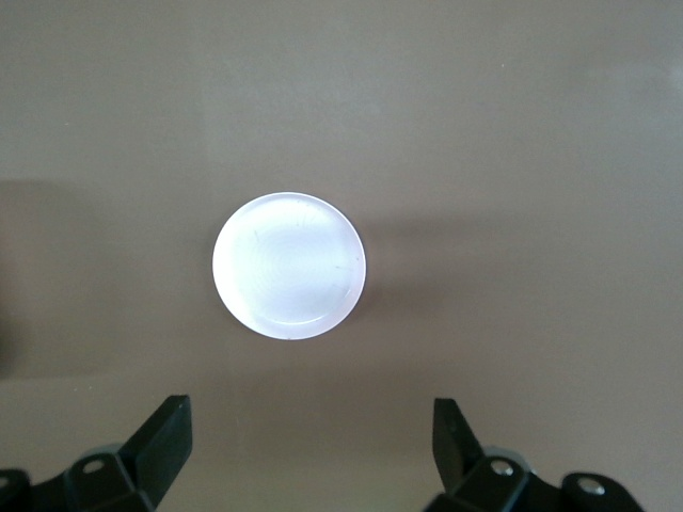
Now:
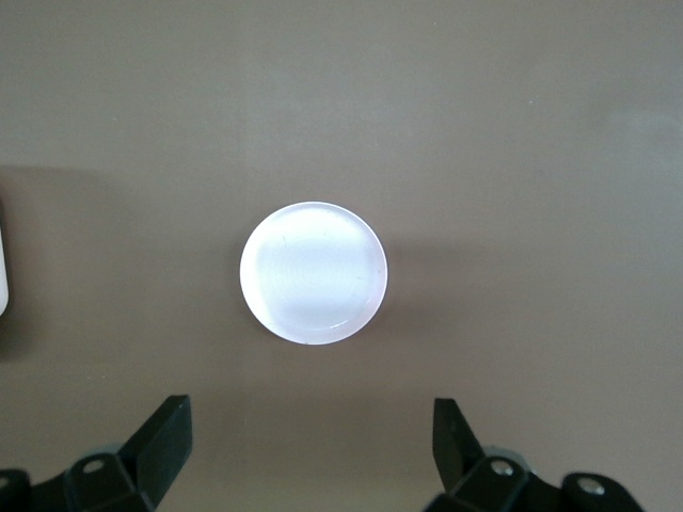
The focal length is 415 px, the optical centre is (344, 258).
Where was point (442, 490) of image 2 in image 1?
on the gripper
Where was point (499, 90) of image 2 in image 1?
[468, 55]
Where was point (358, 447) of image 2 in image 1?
[353, 438]
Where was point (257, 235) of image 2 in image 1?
[227, 232]
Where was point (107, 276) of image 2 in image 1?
[80, 287]
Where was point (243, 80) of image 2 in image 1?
[195, 70]
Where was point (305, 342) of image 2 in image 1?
[288, 338]
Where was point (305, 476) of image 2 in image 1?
[303, 470]
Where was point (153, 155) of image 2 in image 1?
[111, 158]
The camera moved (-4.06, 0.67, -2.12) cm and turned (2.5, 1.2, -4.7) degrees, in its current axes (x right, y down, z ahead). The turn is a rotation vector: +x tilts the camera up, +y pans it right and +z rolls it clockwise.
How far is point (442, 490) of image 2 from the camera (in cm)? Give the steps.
In image 1: it moves with the camera, so can't triangulate
Depth by eye ≈ 60.7 cm
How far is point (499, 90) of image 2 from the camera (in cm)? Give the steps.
In image 1: (468, 55)
Lens distortion: small
Without the rotation = (468, 55) rotated by (-2.5, -1.2, 4.7) degrees = (471, 88)
Shift in x = 471 - 499 = -28 px
Pixels from centre = 471 - 344 = 127 px
Depth = (focal length * move right - pixels from centre * move ahead) / shift = (415 * (-4.06) - 127 * (-2.12)) / (-28) = (-1684.9 - (-269.24)) / (-28) = -1415.66 / (-28) = 50.6 cm
